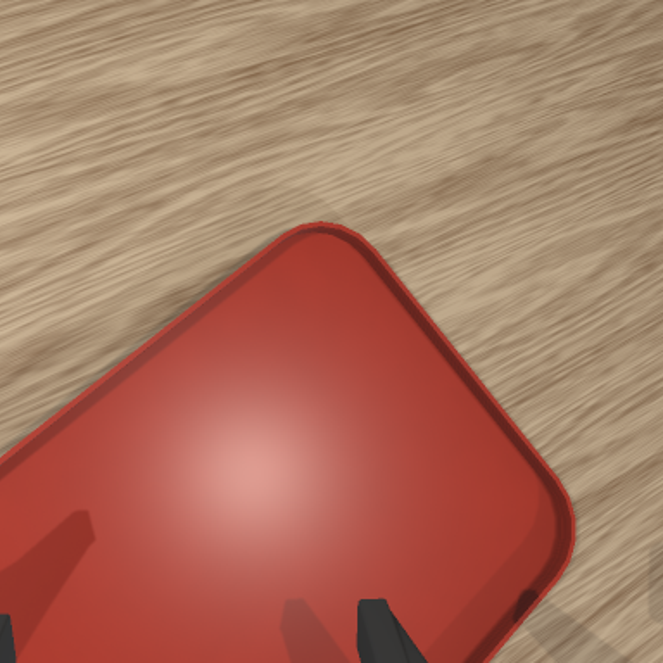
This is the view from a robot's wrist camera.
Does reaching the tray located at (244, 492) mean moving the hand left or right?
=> That's right.
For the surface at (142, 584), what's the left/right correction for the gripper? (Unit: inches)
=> 1.1 in left or so.
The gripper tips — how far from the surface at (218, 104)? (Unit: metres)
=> roughly 0.272 m
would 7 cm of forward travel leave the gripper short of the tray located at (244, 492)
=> yes
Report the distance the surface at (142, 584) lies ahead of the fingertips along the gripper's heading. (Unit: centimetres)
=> Approx. 13.6 cm.
